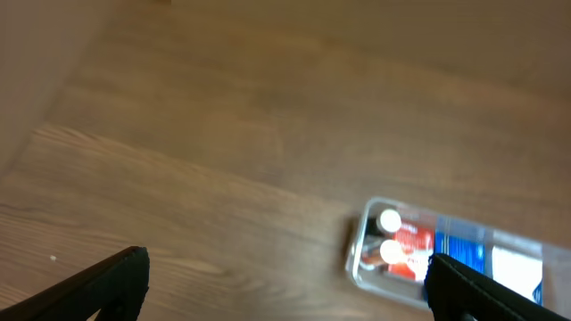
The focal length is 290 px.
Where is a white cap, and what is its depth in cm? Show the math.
Position in the image: (389, 222)
Edges: (381, 214), (400, 227)
Size in the image = √((400 − 381)² + (227 − 214)²) = 23 px
True size ≈ 3.0 cm
Depth = focal length × true size ÷ size in the image = 290 × 3.0 ÷ 23 = 37.8 cm
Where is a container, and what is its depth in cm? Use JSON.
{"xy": [526, 263], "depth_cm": 45.5}
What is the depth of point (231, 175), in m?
0.546
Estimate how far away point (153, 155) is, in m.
0.556
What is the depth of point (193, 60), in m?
0.643
